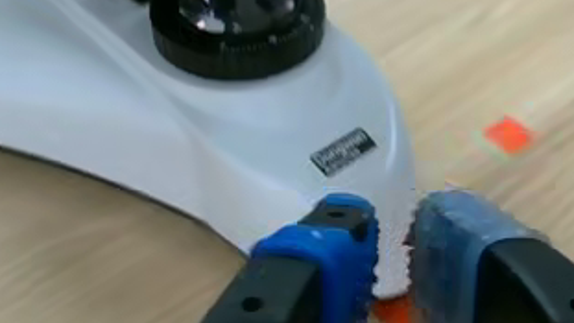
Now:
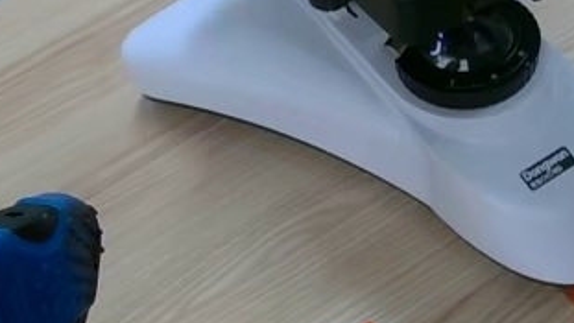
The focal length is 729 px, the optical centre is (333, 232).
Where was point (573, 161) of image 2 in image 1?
[371, 144]
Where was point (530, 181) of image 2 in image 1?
[323, 165]
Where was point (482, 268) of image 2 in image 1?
hidden
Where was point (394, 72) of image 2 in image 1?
[152, 47]
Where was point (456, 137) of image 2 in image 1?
[231, 116]
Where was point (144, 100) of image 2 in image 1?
out of view
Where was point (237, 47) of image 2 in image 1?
out of view
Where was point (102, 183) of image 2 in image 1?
out of view
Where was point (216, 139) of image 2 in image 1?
out of view
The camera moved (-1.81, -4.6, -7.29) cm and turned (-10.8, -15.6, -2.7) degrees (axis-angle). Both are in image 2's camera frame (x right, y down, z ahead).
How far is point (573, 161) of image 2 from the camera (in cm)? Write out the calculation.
Match in image 1: (371, 144)
Lens distortion: small
Corrected for the turn = (371, 144) rotated by (10.8, 15.6, 2.7) degrees = (593, -3)
Parallax in y = -3 - 161 = -164 px
Pixels from centre = -3 - 232 = -235 px
Depth = (focal length * move down - pixels from centre * move ahead) / parallax = (729 * (-4.6) - (-235) * (-7.29)) / (-164) = (-3353.4 - 1713.15) / (-164) = -5066.55 / (-164) = 30.9 cm
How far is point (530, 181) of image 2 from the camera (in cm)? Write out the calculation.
Match in image 1: (323, 165)
Lens distortion: small
Corrected for the turn = (323, 165) rotated by (10.8, 15.6, 2.7) degrees = (537, 21)
Parallax in y = 21 - 181 = -160 px
Pixels from centre = 21 - 232 = -211 px
Depth = (focal length * move down - pixels from centre * move ahead) / parallax = (729 * (-4.6) - (-211) * (-7.29)) / (-160) = (-3353.4 - 1538.19) / (-160) = -4891.59 / (-160) = 30.6 cm
